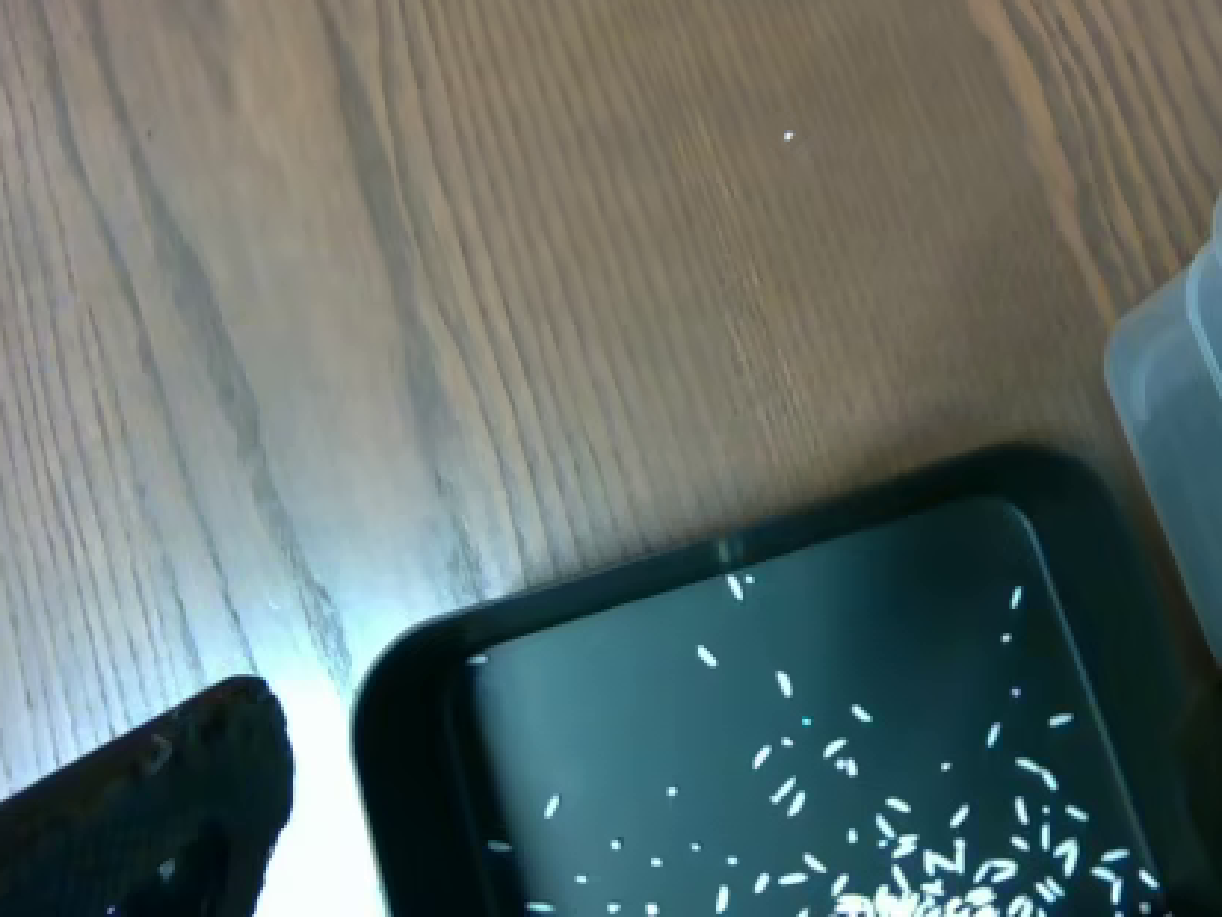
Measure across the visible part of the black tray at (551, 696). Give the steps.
Real span ≈ 20.3 cm
Opposite edges: (368, 683), (1184, 679)
Span in pixels = √((1184 - 368)² + (683 - 679)²) = 816 px
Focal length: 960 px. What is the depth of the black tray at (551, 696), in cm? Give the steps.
Depth = focal length × real span / span in pixels = 960 × 20.3 / 816 = 23.9 cm
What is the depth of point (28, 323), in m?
0.279
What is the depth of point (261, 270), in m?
0.282
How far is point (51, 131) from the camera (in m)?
0.290
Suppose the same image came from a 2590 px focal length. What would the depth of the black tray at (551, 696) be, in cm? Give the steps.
Depth = focal length × real span / span in pixels = 2590 × 20.3 / 816 = 64.4 cm
